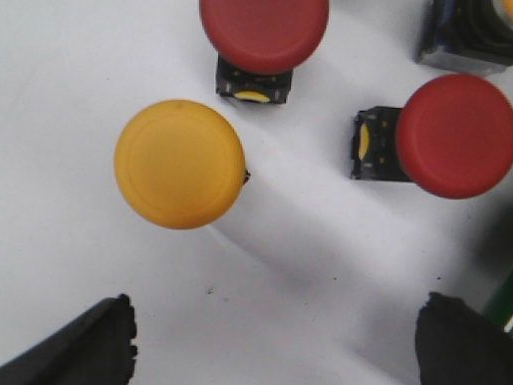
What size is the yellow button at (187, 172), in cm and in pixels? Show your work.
Actual size ≈ 3.8 cm
Edge pixels: (133, 118), (226, 211)
Apparent size = √((226 - 133)² + (211 - 118)²) = 132 px
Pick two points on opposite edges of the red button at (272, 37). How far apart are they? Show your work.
Actual size ≈ 3.3 cm
Edge pixels: (209, 37), (322, 37)
Apparent size = 322 - 209 = 113 px
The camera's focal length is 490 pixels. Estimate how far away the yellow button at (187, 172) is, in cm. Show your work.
Distance from the camera = focal length · actual size / apparent size = 490 · 3.8 / 132 = 14.1 cm
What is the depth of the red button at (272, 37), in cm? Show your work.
Distance from the camera = focal length · actual size / apparent size = 490 · 3.3 / 113 = 14.3 cm
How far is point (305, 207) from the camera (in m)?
0.224
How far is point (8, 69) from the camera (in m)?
0.209
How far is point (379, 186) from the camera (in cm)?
22.7
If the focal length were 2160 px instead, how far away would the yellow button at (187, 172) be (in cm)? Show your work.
Distance from the camera = focal length · actual size / apparent size = 2160 · 3.8 / 132 = 62.2 cm
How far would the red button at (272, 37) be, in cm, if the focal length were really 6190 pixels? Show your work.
Distance from the camera = focal length · actual size / apparent size = 6190 · 3.3 / 113 = 180.8 cm
